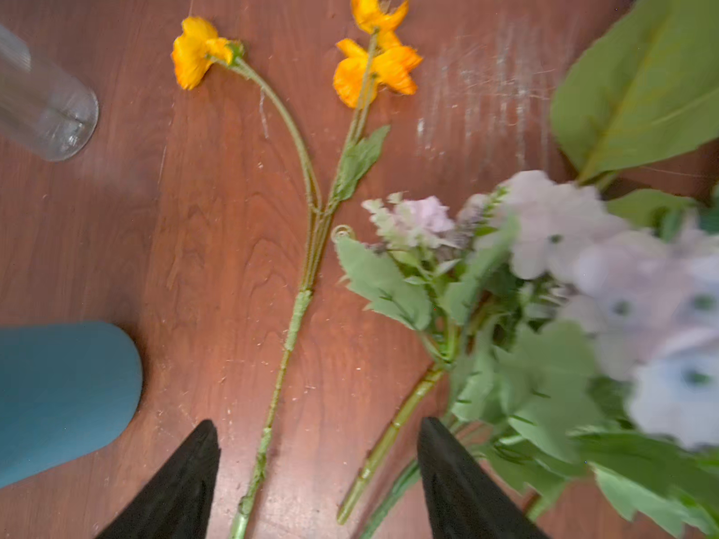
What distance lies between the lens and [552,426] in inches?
5.16

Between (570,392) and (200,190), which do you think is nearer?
(570,392)

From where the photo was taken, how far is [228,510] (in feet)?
0.747

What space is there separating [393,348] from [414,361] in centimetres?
1.7

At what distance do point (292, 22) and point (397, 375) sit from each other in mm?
318

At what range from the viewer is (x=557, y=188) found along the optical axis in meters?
0.167

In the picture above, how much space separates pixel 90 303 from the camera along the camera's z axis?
0.259m

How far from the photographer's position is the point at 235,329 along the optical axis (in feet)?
0.811

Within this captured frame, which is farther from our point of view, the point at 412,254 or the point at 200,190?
the point at 200,190

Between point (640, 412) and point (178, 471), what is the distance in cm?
12.6

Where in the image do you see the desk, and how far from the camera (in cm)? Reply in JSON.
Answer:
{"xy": [43, 232], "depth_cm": 27.2}

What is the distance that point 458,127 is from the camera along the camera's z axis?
10.14 inches

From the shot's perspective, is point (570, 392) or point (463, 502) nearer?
point (463, 502)

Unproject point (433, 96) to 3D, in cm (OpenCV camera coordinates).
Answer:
(6.0, -13.7, 26.3)

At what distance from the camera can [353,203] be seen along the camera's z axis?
0.840 ft

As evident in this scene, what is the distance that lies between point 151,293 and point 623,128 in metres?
0.368

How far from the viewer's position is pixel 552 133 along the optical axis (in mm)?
247

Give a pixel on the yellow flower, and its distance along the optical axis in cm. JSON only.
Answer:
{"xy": [297, 308], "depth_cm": 23.3}

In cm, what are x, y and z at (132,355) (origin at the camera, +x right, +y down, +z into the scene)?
(-19.7, 6.9, 23.8)
